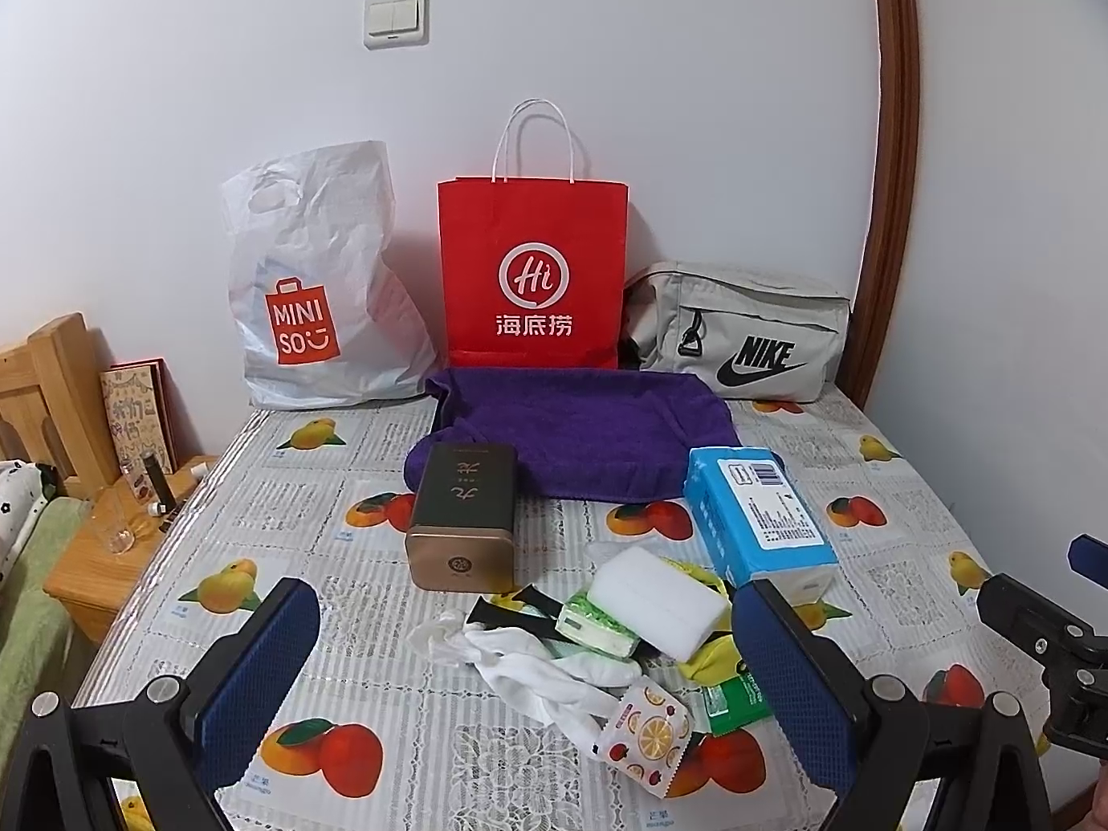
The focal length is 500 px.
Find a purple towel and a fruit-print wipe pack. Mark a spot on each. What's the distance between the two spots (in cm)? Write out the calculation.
Purple towel: at (576, 431), depth ≈ 57.5 cm
Fruit-print wipe pack: at (648, 740), depth ≈ 25.8 cm
Difference in the image plane ≈ 19.6 cm
Depth difference = 57.5 - 25.8 = 31.7 cm
Total distance = sqrt(difference in the image plane^2 + depth difference^2) = sqrt(19.6^2 + 31.7^2) = 37.3 cm
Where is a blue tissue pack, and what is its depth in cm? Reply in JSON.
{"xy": [760, 519], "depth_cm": 36.9}
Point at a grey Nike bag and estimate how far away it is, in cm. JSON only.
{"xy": [744, 335], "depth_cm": 61.3}
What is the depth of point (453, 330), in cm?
62.9
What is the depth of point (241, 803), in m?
0.209
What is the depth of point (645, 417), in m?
0.604
